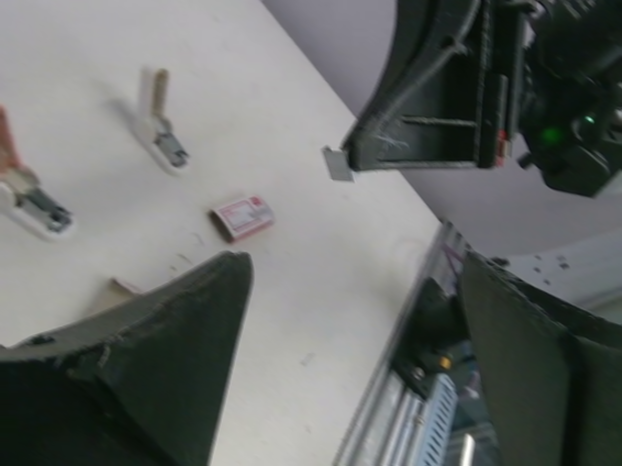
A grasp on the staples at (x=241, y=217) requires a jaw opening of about 4cm.
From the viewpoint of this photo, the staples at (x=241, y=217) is 45cm away.
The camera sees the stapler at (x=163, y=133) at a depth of 43cm.
